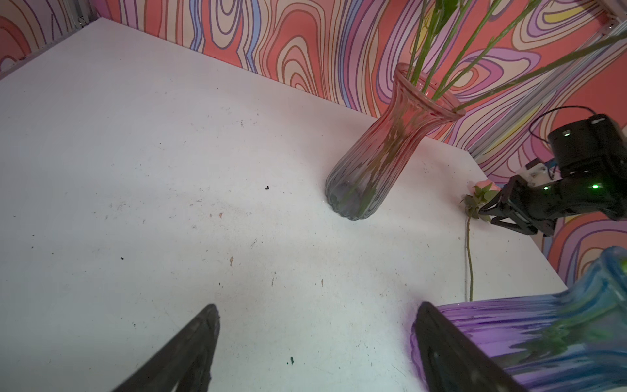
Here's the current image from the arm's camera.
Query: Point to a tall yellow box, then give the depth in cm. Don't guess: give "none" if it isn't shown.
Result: none
Query: How far is the fingertip position from the vase at x=543, y=339 (cm)? Don't guess: give "none" if it isn't shown.
Result: 22.6cm
